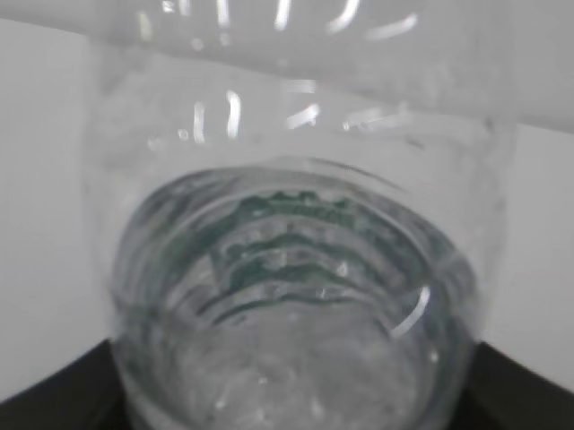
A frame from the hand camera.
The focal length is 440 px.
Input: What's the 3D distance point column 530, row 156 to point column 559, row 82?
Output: ~6.6 cm
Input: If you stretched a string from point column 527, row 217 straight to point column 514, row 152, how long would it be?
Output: ~7.9 cm
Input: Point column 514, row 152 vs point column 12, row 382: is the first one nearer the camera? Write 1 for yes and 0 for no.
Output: 0
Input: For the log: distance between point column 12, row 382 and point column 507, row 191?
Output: ~27.8 cm
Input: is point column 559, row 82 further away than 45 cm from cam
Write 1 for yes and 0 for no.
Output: 0
